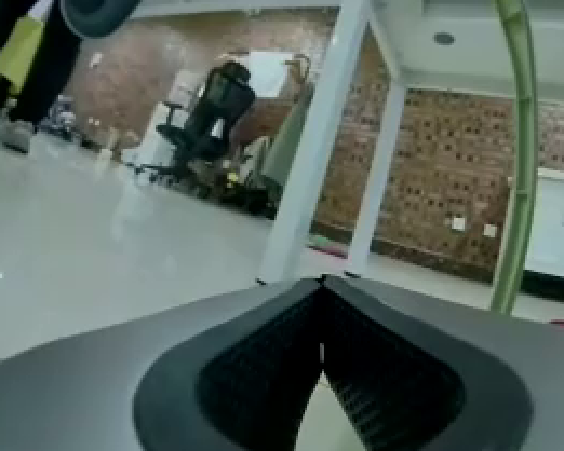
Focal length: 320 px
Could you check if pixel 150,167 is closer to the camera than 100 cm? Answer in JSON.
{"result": false}
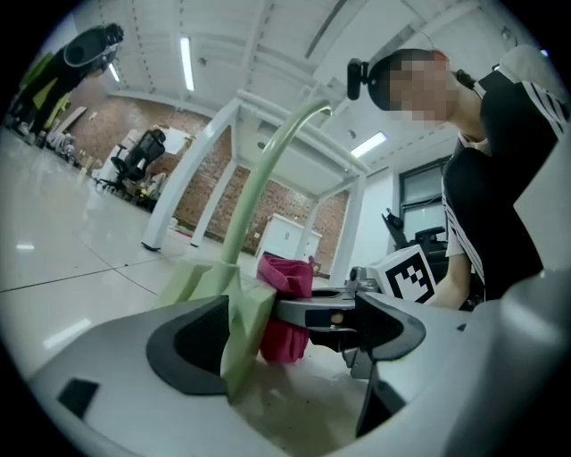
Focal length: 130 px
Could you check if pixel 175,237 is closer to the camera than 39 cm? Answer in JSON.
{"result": false}
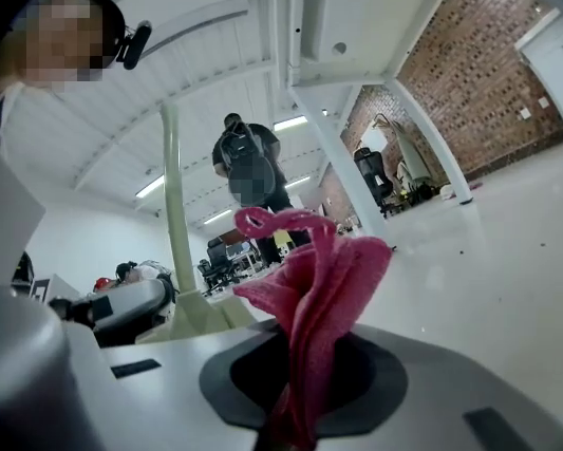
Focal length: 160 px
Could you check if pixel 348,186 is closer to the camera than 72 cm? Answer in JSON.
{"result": true}
